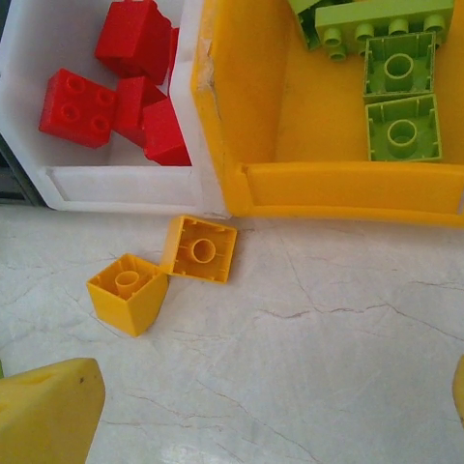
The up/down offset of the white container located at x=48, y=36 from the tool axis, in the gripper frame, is 7.8 cm up.
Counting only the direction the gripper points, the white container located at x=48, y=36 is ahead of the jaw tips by 16.9 cm.
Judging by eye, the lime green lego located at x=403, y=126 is 17.7 cm from the camera.
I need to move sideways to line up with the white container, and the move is 12.6 cm left.
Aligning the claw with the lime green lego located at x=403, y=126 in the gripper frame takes 6.0 cm right and 3.9 cm up.
